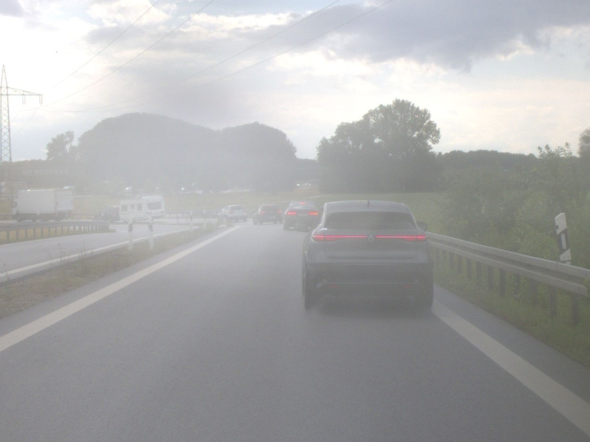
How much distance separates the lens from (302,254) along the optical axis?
16.9 meters

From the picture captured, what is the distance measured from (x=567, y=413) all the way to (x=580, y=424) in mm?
372

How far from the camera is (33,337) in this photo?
14.6m

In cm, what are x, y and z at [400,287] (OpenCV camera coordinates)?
(135, 84, 1684)

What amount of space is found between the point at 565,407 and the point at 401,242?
23.8ft

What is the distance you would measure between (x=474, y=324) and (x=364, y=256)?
65.4 inches

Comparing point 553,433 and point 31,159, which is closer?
point 553,433

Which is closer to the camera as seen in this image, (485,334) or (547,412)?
(547,412)

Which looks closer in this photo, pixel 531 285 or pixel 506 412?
pixel 506 412

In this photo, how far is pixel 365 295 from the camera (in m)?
16.8

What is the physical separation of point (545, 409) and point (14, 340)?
6.79 m

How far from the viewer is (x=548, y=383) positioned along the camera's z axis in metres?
11.2

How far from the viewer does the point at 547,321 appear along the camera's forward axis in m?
15.8

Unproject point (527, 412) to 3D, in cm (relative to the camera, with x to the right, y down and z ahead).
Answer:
(167, 137, 947)

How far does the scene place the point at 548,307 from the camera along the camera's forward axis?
708 inches

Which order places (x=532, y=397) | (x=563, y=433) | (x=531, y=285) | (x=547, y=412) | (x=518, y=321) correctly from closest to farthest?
(x=563, y=433) → (x=547, y=412) → (x=532, y=397) → (x=518, y=321) → (x=531, y=285)

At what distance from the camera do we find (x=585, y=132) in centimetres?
1538

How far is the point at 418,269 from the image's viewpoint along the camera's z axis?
662 inches

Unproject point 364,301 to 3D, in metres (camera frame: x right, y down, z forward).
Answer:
(0.88, 1.01, 16.81)

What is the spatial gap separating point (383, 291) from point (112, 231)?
24.2m

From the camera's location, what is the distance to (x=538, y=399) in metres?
10.1

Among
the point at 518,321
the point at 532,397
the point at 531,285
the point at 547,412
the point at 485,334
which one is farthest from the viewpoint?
the point at 531,285

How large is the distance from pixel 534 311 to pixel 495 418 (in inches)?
341
